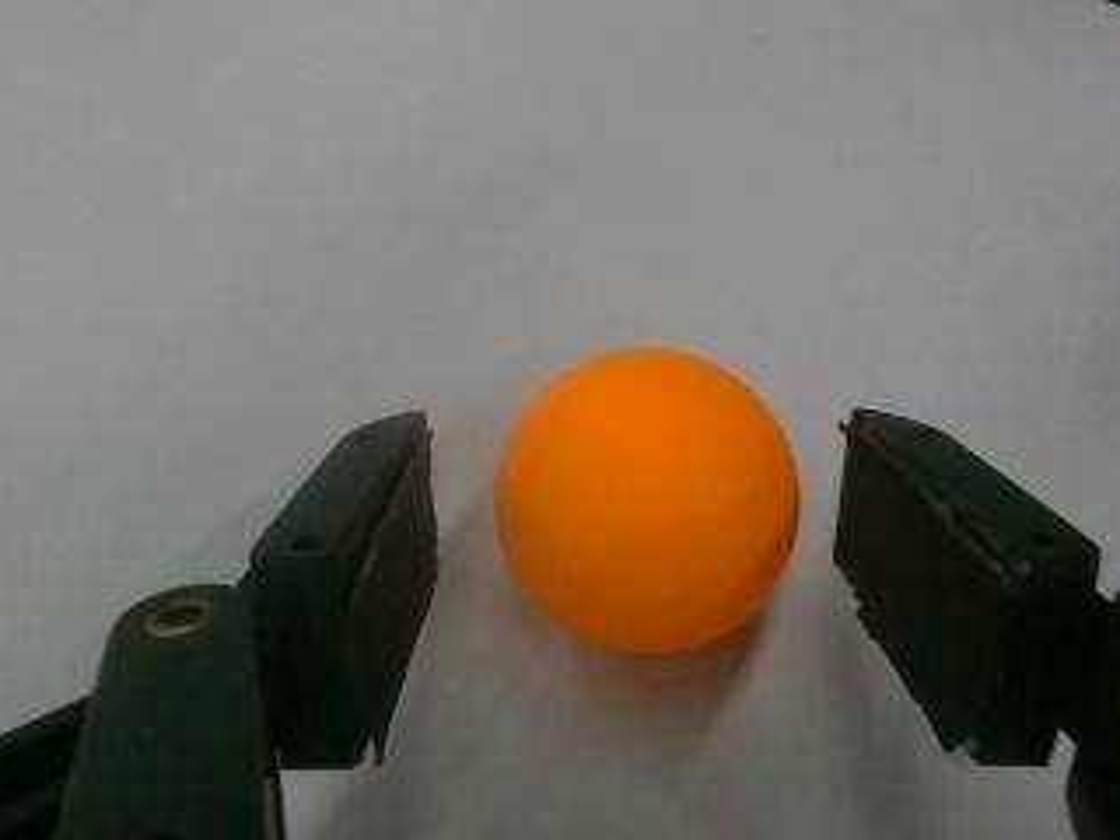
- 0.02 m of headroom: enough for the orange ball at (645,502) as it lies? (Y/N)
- N
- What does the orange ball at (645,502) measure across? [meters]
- It measures about 0.04 m.
